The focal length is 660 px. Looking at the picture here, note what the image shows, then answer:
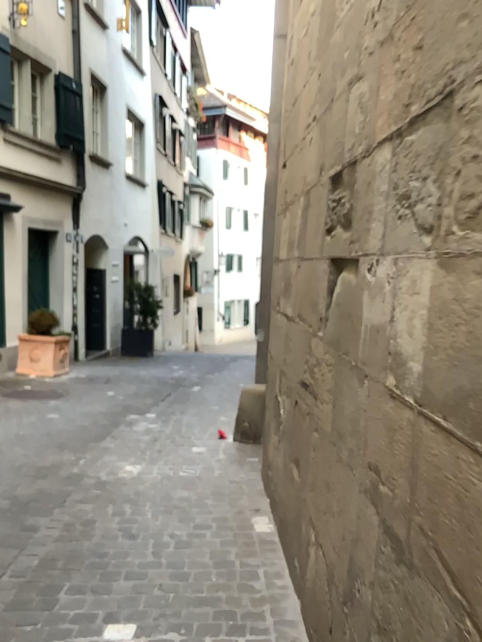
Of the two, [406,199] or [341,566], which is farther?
[341,566]

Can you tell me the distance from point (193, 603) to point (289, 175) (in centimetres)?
227

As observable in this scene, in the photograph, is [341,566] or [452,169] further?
[341,566]

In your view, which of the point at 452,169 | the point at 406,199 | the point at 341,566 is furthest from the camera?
the point at 341,566

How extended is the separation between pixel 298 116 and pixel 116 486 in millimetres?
2391

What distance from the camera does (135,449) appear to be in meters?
4.90

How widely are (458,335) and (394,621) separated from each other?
656mm

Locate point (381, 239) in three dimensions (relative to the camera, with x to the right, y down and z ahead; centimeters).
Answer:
(35, -20, 168)

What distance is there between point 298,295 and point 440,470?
207 cm

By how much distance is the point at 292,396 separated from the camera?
10.3 feet

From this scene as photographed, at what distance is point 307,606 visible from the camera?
226 cm

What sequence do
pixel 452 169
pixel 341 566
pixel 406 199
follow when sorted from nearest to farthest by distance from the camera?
pixel 452 169, pixel 406 199, pixel 341 566

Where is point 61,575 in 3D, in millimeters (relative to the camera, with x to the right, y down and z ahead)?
(-766, 1086, 2797)

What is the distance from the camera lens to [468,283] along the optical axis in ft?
3.53

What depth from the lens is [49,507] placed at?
11.8 feet

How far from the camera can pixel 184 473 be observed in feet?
14.1

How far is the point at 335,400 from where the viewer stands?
6.95ft

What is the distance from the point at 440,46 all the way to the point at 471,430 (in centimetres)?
79

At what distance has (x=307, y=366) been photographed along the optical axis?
2.74m

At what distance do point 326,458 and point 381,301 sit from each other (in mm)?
731

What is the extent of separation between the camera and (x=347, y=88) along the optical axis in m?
2.26

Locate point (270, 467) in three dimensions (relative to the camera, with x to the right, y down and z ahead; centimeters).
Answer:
(16, 81, 364)
